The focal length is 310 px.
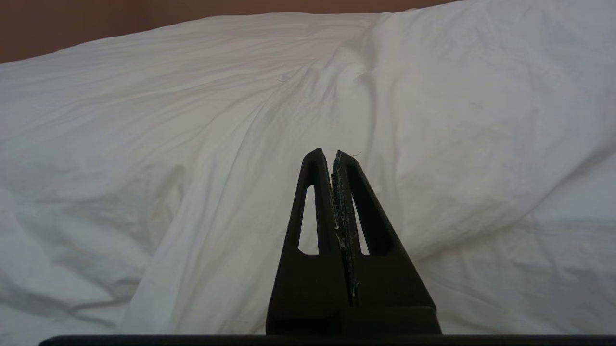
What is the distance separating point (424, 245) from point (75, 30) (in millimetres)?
2356

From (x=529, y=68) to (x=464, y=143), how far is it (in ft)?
0.48

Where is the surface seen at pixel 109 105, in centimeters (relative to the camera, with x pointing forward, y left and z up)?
(49.7, 32.2, 11.2)

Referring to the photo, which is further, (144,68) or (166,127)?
(144,68)

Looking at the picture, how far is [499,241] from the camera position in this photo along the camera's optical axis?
1.145 feet

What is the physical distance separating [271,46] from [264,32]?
0.789 feet

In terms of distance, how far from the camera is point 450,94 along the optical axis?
0.35m

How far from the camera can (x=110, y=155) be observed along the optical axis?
396mm

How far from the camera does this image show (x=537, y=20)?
0.41m

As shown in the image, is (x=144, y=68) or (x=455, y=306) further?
(x=144, y=68)

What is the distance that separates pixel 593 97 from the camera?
33.2cm

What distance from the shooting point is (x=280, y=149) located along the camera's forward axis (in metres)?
0.35

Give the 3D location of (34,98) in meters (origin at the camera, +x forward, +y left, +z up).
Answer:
(0.523, 0.470, 0.130)

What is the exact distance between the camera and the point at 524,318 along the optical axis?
0.38 metres

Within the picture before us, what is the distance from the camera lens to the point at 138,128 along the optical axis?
1.402 feet

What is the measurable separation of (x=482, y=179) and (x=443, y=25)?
26.5cm

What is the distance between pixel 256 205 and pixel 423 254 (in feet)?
0.61

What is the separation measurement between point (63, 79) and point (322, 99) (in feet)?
1.88

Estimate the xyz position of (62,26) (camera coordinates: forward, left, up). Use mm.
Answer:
(1759, 1420, 851)

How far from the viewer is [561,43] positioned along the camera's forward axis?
381mm
